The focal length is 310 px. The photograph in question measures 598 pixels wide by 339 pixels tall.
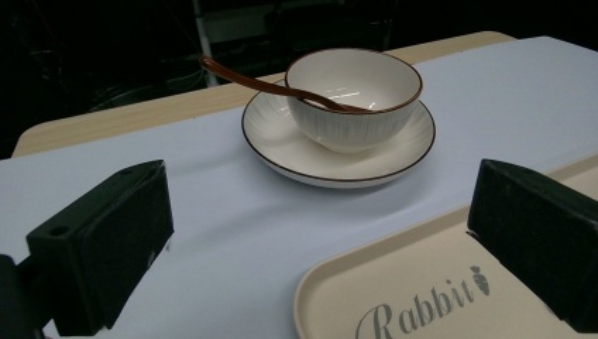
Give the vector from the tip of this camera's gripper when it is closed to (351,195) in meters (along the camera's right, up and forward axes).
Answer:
(0.035, -0.015, 0.147)

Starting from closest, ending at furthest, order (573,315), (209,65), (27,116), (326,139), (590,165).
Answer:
(573,315)
(209,65)
(326,139)
(590,165)
(27,116)

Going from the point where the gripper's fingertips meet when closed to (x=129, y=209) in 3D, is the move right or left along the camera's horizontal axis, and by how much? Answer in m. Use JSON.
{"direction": "left", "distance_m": 0.049}

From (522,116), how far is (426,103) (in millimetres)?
104

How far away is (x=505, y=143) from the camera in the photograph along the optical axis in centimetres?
30.8

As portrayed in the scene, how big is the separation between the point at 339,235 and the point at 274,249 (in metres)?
0.050

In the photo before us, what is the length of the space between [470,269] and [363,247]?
75 millimetres

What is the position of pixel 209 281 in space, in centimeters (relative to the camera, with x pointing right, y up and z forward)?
(-6.0, -7.5, 20.5)

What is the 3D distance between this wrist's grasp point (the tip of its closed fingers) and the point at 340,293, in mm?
111

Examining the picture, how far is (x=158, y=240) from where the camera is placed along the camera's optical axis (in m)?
0.084

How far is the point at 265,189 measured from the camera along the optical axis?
0.267 meters

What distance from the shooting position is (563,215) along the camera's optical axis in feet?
0.217

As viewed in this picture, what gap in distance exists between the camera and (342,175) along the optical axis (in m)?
0.268

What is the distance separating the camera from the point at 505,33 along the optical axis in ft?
3.767

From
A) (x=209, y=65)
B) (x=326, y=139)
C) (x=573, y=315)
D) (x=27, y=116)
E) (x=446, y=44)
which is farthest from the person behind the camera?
(x=27, y=116)

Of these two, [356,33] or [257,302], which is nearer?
[257,302]

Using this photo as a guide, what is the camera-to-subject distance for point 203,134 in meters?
0.327

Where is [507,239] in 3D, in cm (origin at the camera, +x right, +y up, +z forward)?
(5.6, -1.9, 8.2)

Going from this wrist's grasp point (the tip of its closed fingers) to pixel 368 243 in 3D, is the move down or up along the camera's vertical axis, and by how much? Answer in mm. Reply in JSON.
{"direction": "down", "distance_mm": 43}

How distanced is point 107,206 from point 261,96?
10.80 inches

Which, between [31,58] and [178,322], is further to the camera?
[31,58]

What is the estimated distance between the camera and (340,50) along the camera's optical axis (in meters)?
0.300

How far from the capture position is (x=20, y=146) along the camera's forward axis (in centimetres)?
35.3

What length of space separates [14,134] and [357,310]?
146.0 centimetres

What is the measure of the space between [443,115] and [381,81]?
0.335 ft

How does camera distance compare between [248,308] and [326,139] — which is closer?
[248,308]

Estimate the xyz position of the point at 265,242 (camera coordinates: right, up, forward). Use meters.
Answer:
(-0.025, -0.054, 0.228)
